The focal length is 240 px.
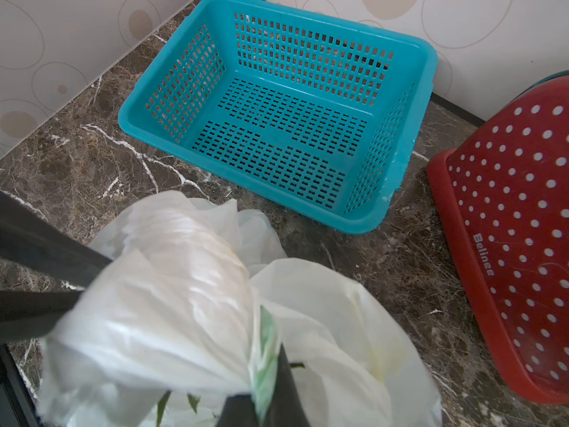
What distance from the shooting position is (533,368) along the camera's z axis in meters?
0.254

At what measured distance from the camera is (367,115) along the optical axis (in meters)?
0.406

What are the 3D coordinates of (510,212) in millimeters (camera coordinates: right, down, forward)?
(216, -1, 253)

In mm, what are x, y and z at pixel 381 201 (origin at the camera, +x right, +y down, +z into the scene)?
(97, -11, 252)

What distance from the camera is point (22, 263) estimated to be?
2.85 inches

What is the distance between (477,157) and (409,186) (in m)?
0.094

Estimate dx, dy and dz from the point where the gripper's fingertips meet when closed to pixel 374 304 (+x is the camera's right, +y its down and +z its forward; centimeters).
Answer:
(4.6, -1.4, 0.9)

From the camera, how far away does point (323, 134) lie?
39.9cm

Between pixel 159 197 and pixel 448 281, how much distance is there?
362 millimetres

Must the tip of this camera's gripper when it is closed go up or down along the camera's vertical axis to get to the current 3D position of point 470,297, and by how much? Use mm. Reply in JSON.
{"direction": "down", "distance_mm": 43}

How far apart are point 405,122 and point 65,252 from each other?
31.2 centimetres

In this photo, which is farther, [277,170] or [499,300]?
[277,170]

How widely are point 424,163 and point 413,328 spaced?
0.222 meters

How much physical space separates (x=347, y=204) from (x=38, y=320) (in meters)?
0.320

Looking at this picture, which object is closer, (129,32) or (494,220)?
(494,220)

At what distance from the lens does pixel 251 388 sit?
0.063 meters

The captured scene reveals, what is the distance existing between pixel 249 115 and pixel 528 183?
35.9 centimetres

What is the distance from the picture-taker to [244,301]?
0.072 m

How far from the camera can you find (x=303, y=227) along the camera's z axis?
1.160 ft

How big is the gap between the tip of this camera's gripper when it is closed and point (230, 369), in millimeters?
36

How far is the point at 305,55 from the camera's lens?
0.379m

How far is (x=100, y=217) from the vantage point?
1.191ft

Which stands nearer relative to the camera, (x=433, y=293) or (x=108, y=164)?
(x=433, y=293)

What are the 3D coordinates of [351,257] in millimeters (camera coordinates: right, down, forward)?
(90, 56, 340)

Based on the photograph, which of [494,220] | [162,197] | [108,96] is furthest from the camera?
[108,96]

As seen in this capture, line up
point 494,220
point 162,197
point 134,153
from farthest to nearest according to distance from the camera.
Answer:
point 134,153
point 494,220
point 162,197

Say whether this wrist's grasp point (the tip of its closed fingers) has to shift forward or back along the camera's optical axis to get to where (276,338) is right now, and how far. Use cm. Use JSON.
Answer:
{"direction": "back", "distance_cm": 2.3}
